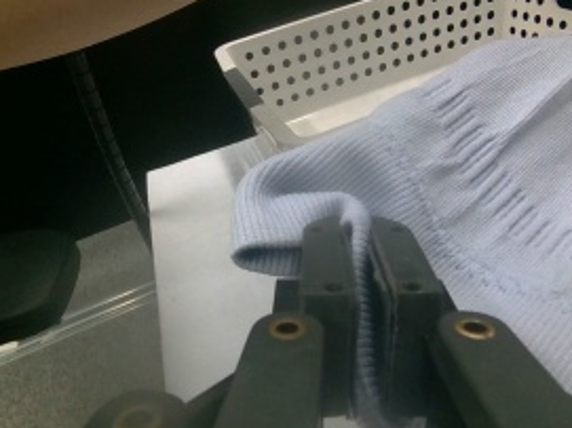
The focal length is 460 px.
> please estimate depth for the surface at 180,60
A: 2.67 m B: 1.24 m
B
> please estimate depth for the surface at 70,266
A: 0.53 m B: 0.29 m C: 0.16 m D: 0.08 m
B
> please estimate depth for the surface at 469,178
A: 0.35 m B: 0.17 m
B
> please estimate depth for the surface at 49,399
A: 2.37 m B: 4.67 m C: 1.21 m D: 9.18 m
C
> please estimate depth for the surface at 91,332
A: 1.37 m B: 0.72 m
A
> please estimate depth for the surface at 22,365
A: 2.47 m B: 1.34 m
B
> Give me the range from the camera to the surface at 397,256.
A: 0.09 m B: 0.05 m
A
